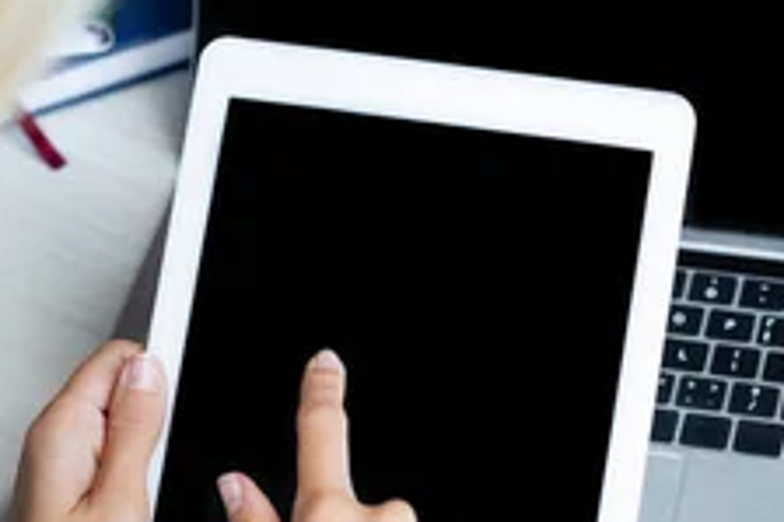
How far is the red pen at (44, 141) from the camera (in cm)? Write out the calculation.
Edge pixels: (19, 112), (61, 170)
Real span across the line of sight ≈ 3.5 cm
Apparent span = √((61 − 19)² + (170 − 112)²) = 72 px
Focal length ≈ 1990 px
Distance from the camera = focal length × real span / apparent span = 1990 × 3.5 / 72 = 96.7 cm
